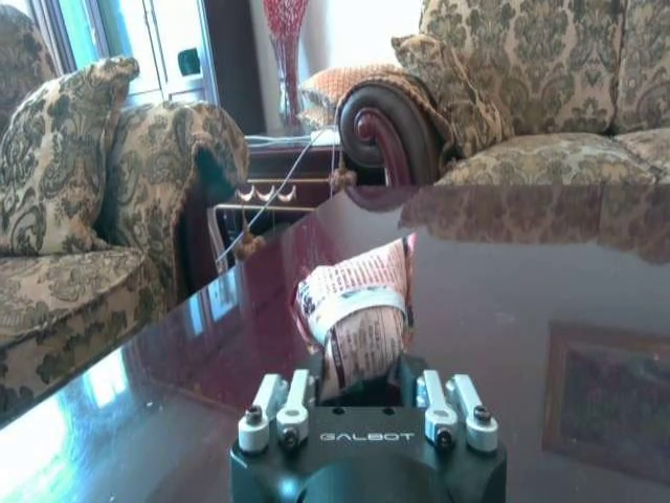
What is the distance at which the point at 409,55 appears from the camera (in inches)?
44.75

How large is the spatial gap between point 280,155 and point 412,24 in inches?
38.32

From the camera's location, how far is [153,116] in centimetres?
81.4

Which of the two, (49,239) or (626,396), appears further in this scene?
(49,239)

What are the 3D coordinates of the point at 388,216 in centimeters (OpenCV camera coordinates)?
(7.5, -4.5, 51.2)

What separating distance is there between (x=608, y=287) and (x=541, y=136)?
108.0 centimetres

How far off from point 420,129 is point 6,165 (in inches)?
42.31

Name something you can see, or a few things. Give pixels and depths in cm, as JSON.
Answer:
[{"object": "crumpled printed paper", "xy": [356, 319], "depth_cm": 18.8}]

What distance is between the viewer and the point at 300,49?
210.0cm

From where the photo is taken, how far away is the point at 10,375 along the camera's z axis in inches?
19.94

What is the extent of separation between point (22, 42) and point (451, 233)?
1.34 metres

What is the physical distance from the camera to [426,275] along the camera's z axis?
351 millimetres

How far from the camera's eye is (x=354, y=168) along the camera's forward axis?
1.17 metres

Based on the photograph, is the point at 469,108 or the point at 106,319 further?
the point at 469,108

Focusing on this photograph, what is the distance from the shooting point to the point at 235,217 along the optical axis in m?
1.49

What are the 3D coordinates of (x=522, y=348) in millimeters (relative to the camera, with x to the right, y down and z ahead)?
(132, 49, 243)

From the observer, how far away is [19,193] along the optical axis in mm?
779

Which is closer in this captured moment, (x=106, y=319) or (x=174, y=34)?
(x=106, y=319)
